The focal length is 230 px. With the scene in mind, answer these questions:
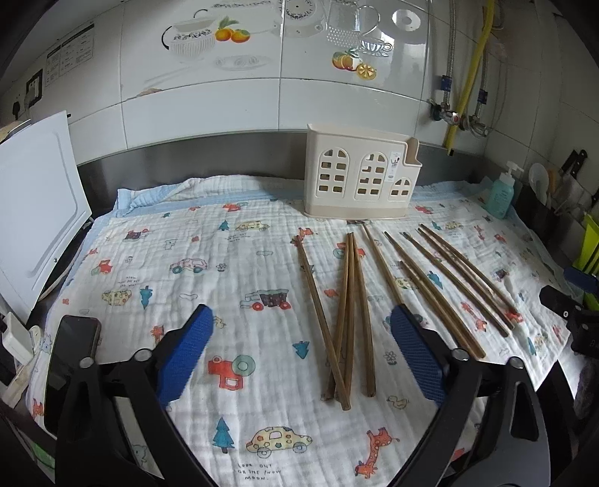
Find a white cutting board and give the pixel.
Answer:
(37,217)

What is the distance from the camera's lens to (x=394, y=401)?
157mm

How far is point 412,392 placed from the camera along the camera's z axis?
0.162 metres

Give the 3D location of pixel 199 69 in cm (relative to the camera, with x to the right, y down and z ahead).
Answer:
(-18.9, -31.9, 30.4)

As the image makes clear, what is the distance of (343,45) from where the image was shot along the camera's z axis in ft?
1.064

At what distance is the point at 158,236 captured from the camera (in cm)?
31.1

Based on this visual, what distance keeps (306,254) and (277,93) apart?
1.020ft

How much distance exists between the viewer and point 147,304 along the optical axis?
216 mm

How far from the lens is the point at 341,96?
397mm

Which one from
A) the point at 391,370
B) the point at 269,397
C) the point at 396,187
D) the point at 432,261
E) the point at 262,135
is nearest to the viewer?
the point at 269,397

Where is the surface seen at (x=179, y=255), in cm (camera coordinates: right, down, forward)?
(-16.9, 1.8, 28.4)

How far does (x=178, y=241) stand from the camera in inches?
12.03

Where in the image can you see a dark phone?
(71, 367)

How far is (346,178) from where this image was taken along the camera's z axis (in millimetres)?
334

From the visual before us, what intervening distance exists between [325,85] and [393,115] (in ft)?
0.571

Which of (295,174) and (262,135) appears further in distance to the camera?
(295,174)

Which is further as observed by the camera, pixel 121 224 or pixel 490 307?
pixel 121 224

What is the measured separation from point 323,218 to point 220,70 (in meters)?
0.338

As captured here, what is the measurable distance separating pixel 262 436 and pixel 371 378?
107mm
